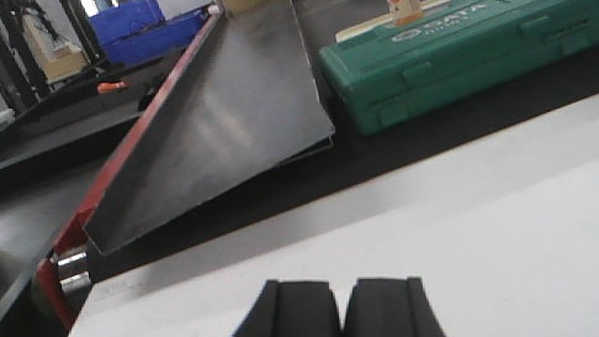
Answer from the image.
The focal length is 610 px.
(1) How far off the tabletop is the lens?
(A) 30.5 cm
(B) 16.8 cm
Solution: (A)
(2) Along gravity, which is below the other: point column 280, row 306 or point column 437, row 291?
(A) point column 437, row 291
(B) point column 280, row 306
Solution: (A)
